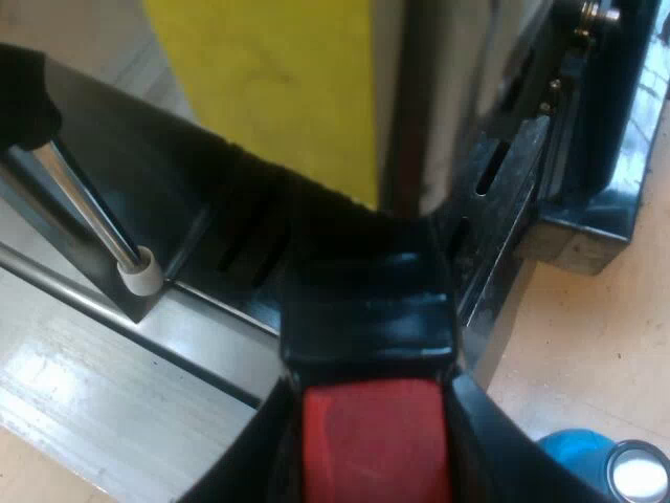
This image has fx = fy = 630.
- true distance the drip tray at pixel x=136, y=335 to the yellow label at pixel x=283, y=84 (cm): 22.1
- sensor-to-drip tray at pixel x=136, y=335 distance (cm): 25.7
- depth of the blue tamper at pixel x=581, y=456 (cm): 25.3
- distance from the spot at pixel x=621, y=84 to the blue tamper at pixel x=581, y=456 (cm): 16.9
